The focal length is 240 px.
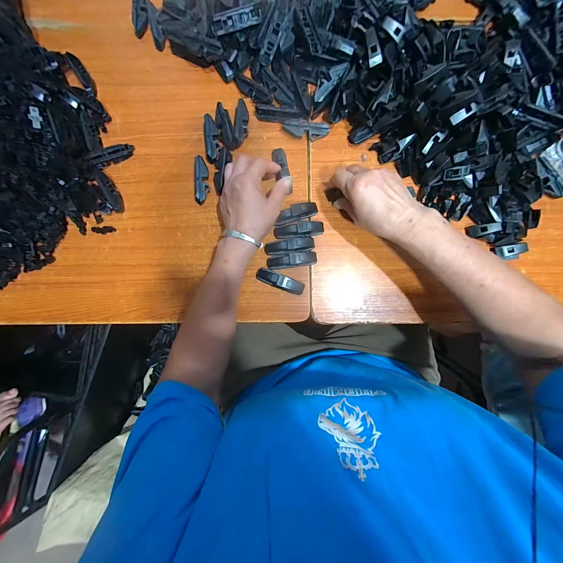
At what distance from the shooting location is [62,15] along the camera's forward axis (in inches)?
16.99

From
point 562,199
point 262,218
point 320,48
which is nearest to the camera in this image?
point 262,218

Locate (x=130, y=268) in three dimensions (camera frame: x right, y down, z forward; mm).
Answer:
(-246, -22, 393)

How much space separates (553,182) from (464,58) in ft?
0.772

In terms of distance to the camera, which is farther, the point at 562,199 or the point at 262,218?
the point at 562,199

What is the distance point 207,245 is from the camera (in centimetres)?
39.1

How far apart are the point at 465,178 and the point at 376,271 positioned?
19.9 centimetres

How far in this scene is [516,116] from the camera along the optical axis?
0.378 metres

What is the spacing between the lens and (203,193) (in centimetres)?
38.3

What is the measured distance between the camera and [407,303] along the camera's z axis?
378 millimetres

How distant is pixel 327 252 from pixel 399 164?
7.24 inches

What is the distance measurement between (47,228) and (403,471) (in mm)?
559

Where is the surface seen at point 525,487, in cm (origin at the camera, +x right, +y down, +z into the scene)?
(16.9, 14.3, 16.8)

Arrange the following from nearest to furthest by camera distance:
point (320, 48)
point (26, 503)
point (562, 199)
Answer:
point (320, 48) → point (562, 199) → point (26, 503)

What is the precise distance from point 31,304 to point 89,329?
0.334 m

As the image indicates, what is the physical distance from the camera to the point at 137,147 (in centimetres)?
40.2

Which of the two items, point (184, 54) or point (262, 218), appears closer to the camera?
point (262, 218)

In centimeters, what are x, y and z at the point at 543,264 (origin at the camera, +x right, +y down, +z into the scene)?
(42.2, -2.7, 38.9)

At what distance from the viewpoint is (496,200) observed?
376mm

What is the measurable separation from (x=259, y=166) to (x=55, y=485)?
98.3cm

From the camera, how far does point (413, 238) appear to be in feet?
0.968

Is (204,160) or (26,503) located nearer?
(204,160)

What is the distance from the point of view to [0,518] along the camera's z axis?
2.050 feet
